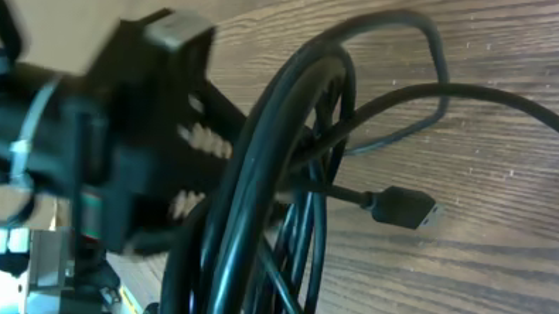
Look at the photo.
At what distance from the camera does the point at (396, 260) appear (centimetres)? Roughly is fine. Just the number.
31

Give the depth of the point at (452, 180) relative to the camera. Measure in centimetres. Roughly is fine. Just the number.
28

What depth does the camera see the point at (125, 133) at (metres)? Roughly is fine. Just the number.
0.16

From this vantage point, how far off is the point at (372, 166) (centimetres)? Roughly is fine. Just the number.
33

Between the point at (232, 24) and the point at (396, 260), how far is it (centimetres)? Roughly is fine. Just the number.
33

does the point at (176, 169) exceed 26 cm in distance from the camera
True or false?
false

